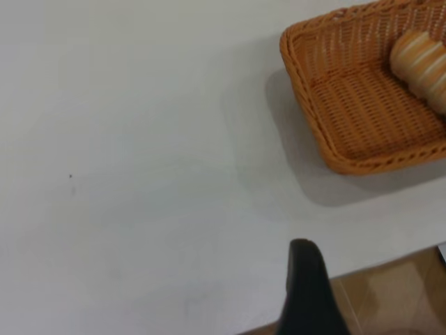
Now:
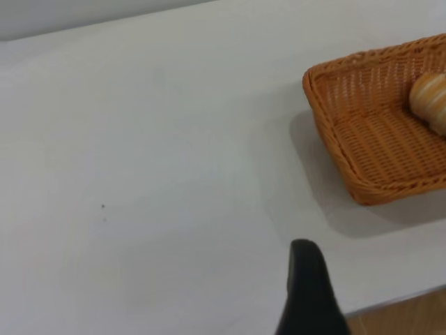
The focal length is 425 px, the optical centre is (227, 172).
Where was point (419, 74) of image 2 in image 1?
[402, 31]
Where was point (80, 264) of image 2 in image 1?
[49, 239]
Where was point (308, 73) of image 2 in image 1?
[286, 34]
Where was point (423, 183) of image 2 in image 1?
[399, 159]
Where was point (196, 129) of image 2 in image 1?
[166, 90]
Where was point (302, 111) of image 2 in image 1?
[278, 69]
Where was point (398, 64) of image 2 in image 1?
[380, 21]
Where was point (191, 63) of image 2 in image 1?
[158, 11]
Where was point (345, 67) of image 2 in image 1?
[326, 25]
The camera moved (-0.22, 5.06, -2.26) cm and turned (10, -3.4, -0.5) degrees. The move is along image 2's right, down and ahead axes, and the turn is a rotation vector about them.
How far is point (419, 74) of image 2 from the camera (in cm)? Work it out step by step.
Same point in image 1: (402, 31)
Lens distortion: small
Without the rotation = (402, 31) rotated by (-10, 3.4, 0.5) degrees = (425, 109)
Parallax in y = 109 - 74 = 35 px
Pixels from centre = 109 - 172 = -63 px
Depth = (focal length × move down - pixels from centre × move ahead) / parallax = (425 × 5.06 - (-63) × (-2.26)) / 35 = (2150.5 - 142.38) / 35 = 2008.12 / 35 = 57.4 cm
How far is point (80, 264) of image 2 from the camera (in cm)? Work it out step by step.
Same point in image 1: (49, 239)
Lens distortion: small
Without the rotation = (49, 239) rotated by (-10, 3.4, 0.5) degrees = (70, 314)
Parallax in y = 314 - 264 = 50 px
Pixels from centre = 314 - 172 = 142 px
Depth = (focal length × move down - pixels from centre × move ahead) / parallax = (425 × 5.06 - 142 × (-2.26)) / 50 = (2150.5 - (-320.92)) / 50 = 2471.42 / 50 = 49.4 cm
